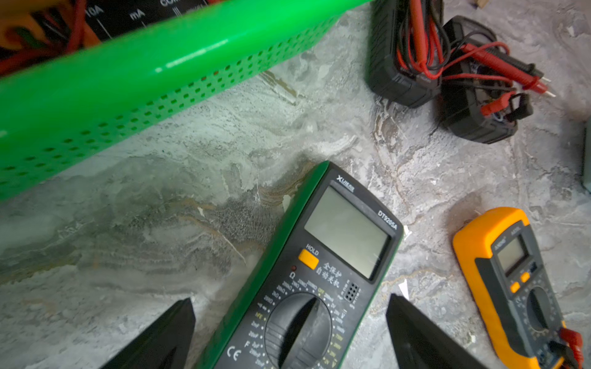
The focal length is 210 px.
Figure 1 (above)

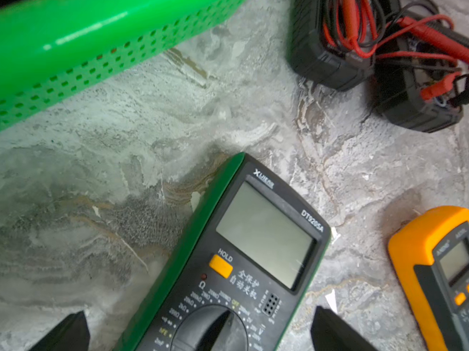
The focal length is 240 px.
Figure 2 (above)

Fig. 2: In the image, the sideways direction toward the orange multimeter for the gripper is right.
